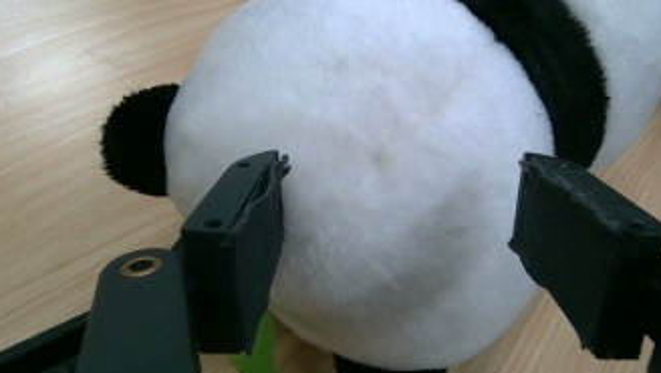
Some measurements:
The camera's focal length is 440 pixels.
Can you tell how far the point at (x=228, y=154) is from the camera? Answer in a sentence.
The point at (x=228, y=154) lies at roughly 12.6 centimetres from the camera.
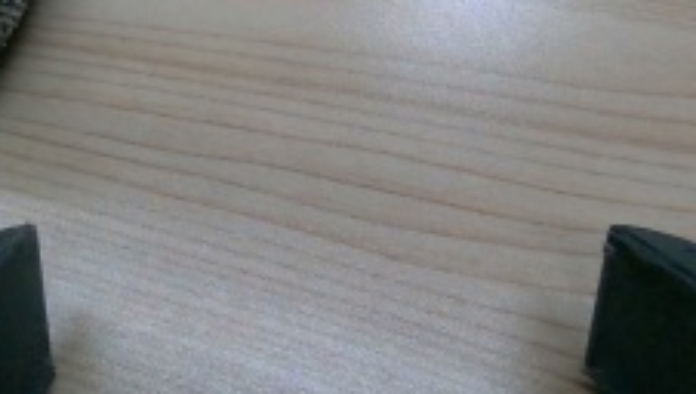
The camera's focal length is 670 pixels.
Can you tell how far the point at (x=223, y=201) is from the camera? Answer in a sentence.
The point at (x=223, y=201) lies at roughly 11.4 centimetres from the camera.
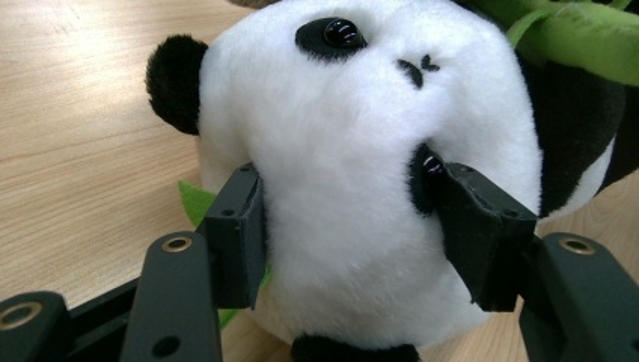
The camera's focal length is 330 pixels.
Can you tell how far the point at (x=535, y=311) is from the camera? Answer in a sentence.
The point at (x=535, y=311) lies at roughly 6.3 centimetres from the camera.
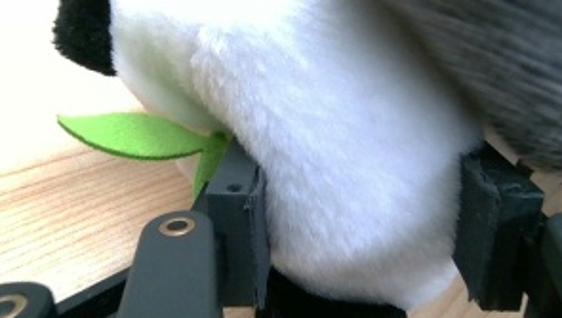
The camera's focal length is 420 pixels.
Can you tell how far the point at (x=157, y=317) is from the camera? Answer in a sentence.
The point at (x=157, y=317) lies at roughly 5.5 centimetres from the camera.
